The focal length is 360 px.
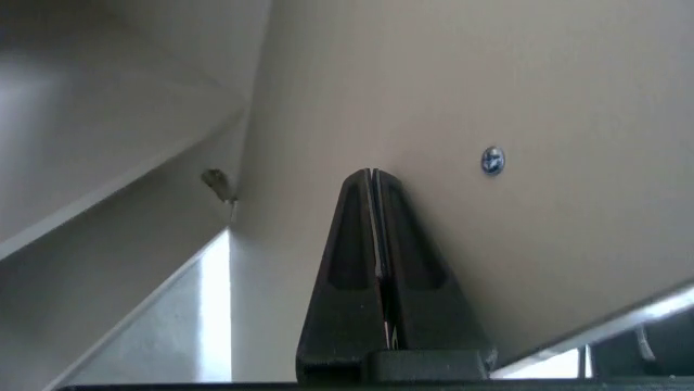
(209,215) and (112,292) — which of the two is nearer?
(112,292)

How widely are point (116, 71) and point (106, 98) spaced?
0.170 ft

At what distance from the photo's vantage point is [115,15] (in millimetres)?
470

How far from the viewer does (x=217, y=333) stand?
671mm

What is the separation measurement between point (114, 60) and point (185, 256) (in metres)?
0.310

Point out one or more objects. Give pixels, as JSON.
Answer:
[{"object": "screw", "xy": [492, 161]}]

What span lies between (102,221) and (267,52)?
0.407m

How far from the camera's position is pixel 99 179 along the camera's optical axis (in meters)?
0.334

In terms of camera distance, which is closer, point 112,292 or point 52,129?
point 52,129

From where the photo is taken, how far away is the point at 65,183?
319 millimetres

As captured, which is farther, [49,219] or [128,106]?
[128,106]

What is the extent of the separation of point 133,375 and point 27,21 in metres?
0.536

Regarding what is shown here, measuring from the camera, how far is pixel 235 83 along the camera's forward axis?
1.504 ft

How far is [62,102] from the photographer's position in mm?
372

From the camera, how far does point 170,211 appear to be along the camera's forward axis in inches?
24.51

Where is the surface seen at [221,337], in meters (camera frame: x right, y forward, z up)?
(-0.240, 0.670, -0.259)

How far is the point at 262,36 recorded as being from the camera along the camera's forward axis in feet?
1.316

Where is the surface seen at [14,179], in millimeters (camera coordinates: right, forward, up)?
(-290, 303, 19)
